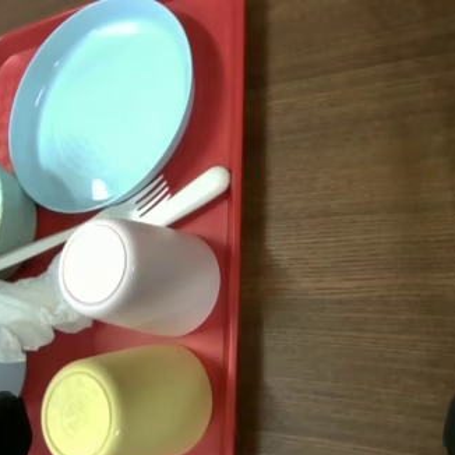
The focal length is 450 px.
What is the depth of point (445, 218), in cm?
26.0
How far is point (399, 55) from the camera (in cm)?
29.0
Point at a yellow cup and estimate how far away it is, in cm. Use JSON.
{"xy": [127, 399], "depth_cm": 23.2}
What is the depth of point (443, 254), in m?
0.257
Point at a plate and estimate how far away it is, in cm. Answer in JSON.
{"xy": [103, 98], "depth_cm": 38.3}
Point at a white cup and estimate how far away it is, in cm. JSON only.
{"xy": [137, 267], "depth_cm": 24.1}
